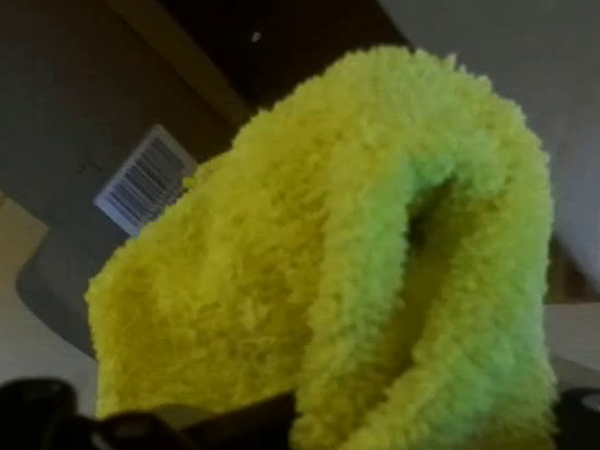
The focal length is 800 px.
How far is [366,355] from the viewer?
0.407 feet

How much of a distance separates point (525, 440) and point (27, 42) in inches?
19.17

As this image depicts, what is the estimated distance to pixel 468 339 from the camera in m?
0.122

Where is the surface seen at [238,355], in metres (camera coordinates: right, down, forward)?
(-0.011, 0.023, 0.141)

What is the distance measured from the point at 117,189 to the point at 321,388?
1.601 ft

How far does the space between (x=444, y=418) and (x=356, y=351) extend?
1.6 cm

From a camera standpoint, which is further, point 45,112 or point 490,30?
point 45,112

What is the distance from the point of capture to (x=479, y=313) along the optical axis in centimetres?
12.4

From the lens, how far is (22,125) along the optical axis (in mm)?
541

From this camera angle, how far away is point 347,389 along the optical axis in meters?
0.123

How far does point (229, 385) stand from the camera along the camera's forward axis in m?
0.141

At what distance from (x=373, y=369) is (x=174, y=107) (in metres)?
0.497

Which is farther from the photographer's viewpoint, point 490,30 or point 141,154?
point 141,154

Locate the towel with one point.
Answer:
(336, 260)

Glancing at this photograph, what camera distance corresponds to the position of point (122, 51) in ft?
1.859

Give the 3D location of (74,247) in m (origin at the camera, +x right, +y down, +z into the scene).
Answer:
(-0.168, 0.017, 0.580)

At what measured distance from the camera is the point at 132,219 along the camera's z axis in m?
0.598
